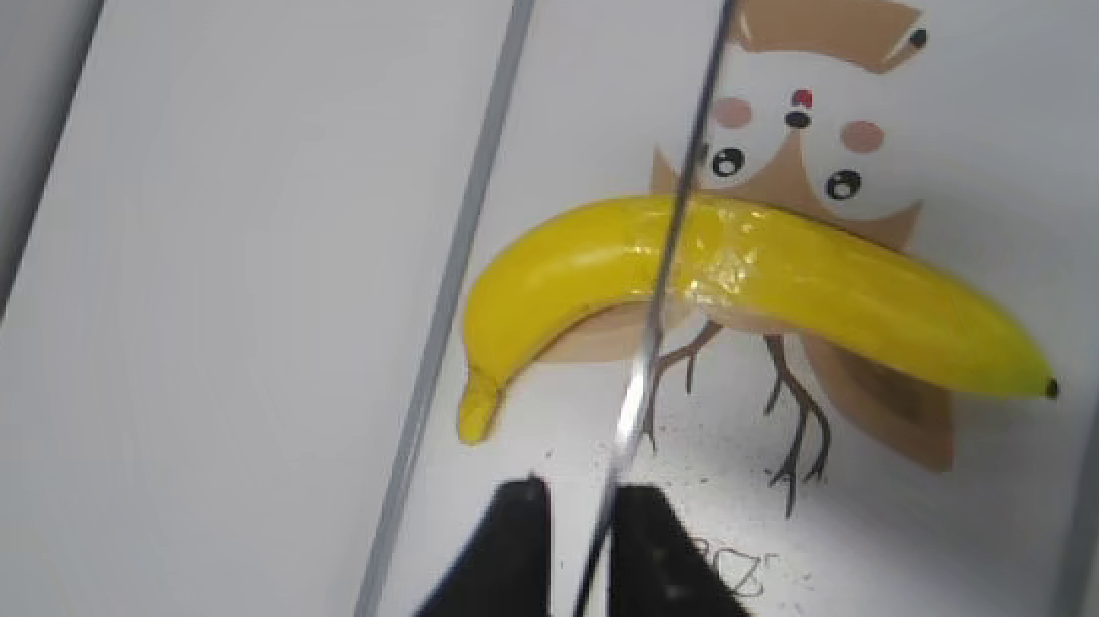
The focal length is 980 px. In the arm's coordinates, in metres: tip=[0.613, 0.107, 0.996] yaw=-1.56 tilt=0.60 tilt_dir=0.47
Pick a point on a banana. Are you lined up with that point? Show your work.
Banana: pixel (750, 258)
Spot straight below the gripper: (757, 507)
Error right in the image ≈ 0.003 m
Error up in the image ≈ 0.075 m
Image right, in the arm's axes = (cos(yaw), sin(yaw)) = (cos(-1.56), sin(-1.56)) = (0.011, -1.000)
Image up, in the arm's axes = (-sin(yaw), cos(yaw)) = (1.000, 0.011)
Move = error right × image right + error up × image up = 0.003 × (0.011, -1.000) + 0.075 × (1.000, 0.011) = (0.075, -0.002) m
Target = tip + move = (0.613, 0.107) + (0.075, -0.002) = (0.688, 0.105) m
Length of the move = √(0.075² + (-0.002)²) = 0.075 m
Lined up (within 0.02 m)? 0.075 ≥ 0.02, so no
